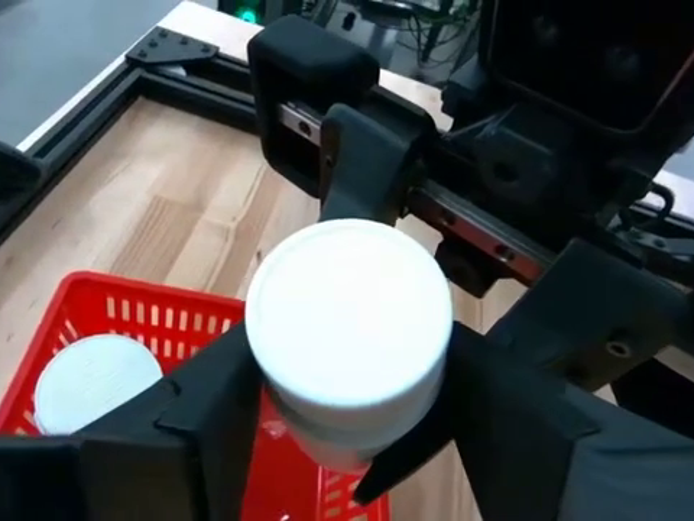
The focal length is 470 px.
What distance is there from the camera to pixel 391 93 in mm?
143

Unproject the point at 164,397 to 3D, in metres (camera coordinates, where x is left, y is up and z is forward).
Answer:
(0.027, -0.020, 0.066)

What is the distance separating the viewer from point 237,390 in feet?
0.263

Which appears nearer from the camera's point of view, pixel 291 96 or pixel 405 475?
pixel 405 475

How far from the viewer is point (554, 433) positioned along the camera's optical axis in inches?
2.61

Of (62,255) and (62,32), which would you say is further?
(62,32)

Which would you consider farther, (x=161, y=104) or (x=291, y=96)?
(x=161, y=104)

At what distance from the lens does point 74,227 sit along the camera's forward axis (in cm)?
28.5

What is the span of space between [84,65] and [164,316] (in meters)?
1.945

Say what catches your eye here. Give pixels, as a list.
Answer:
- red mesh plastic basket (138,326)

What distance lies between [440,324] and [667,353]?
8.3cm

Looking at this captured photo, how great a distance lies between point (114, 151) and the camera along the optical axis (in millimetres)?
335

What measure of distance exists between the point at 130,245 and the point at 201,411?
0.256m

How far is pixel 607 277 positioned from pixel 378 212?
0.187 ft

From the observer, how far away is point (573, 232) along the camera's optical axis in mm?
129

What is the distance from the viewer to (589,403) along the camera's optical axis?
0.071m

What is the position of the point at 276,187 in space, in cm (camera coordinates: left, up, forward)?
(5.5, 5.7, 36.1)

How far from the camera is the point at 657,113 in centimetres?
11.1
